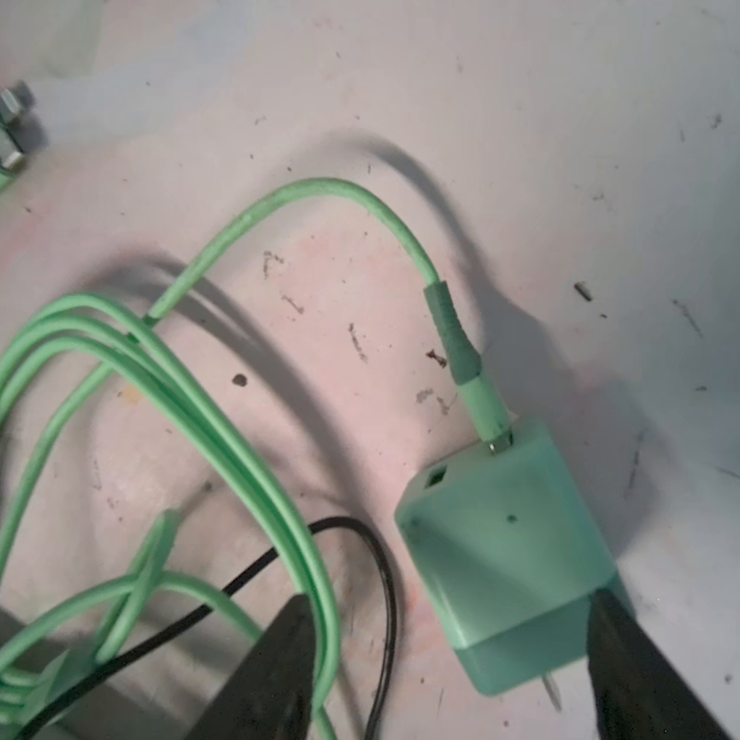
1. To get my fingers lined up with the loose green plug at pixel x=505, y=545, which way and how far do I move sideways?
Estimate: 14 millimeters to the right.
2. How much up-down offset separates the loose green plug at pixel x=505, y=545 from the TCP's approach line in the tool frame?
Around 3 millimeters up, I think.
